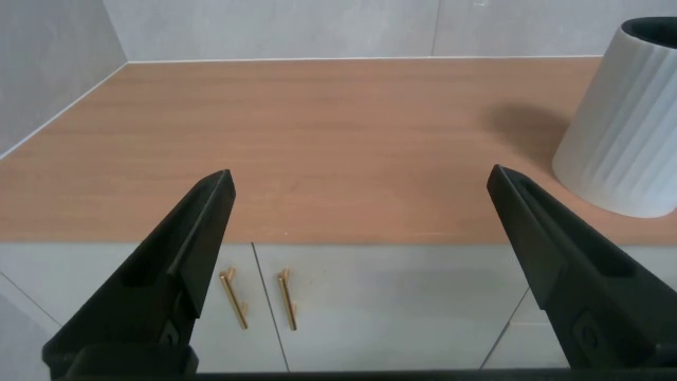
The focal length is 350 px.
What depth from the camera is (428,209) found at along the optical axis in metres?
0.435

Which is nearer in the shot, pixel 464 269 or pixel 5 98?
pixel 464 269

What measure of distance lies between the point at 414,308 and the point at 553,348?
1.106 feet

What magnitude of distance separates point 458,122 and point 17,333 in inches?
32.48

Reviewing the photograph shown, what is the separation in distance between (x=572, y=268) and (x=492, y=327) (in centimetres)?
57.2

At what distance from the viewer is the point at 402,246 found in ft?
1.320

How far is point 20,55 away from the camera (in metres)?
0.597

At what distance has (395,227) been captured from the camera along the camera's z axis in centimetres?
41.3

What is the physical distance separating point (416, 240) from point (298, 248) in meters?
0.139

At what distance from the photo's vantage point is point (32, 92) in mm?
617

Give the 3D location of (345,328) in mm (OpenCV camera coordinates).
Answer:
(14, 230, 575)

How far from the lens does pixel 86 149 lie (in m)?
0.557

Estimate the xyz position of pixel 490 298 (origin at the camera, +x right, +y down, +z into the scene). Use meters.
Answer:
(0.229, 0.159, 0.506)

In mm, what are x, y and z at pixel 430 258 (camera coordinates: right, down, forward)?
(115, 82, 423)

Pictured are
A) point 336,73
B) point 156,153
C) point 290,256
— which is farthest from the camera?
point 336,73

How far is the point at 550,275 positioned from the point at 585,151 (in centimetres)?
41.9

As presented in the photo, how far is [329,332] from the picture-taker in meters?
0.585

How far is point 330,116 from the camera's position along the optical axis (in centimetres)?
62.5

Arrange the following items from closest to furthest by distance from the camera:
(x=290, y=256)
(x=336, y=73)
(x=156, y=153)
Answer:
(x=290, y=256) → (x=156, y=153) → (x=336, y=73)

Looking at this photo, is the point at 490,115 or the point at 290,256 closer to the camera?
the point at 290,256

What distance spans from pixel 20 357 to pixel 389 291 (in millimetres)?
628

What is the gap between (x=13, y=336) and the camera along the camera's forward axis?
1.790 ft

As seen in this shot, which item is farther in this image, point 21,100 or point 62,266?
point 21,100
